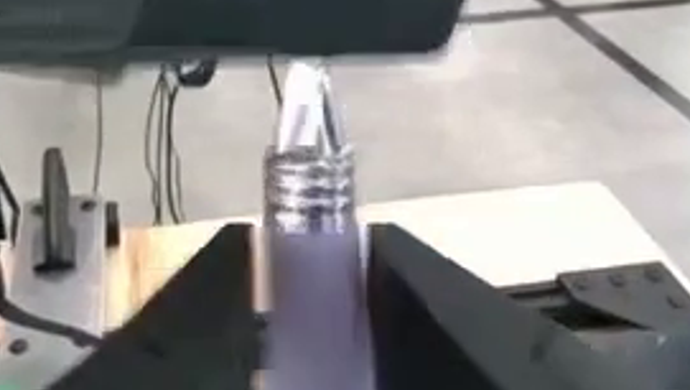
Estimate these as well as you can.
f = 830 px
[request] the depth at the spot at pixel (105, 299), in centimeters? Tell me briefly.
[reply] The camera is separated from the spot at pixel (105, 299) by 42.6 cm.
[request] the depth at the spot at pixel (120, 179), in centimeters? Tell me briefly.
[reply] The camera is separated from the spot at pixel (120, 179) by 166.3 cm.
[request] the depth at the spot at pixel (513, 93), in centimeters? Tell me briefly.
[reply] The camera is separated from the spot at pixel (513, 93) by 215.4 cm.
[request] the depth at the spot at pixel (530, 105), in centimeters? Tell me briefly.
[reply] The camera is separated from the spot at pixel (530, 105) by 210.7 cm.
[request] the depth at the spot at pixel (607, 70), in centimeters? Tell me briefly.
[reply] The camera is separated from the spot at pixel (607, 70) by 228.0 cm.
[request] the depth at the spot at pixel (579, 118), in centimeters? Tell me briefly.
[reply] The camera is separated from the spot at pixel (579, 118) by 205.8 cm.
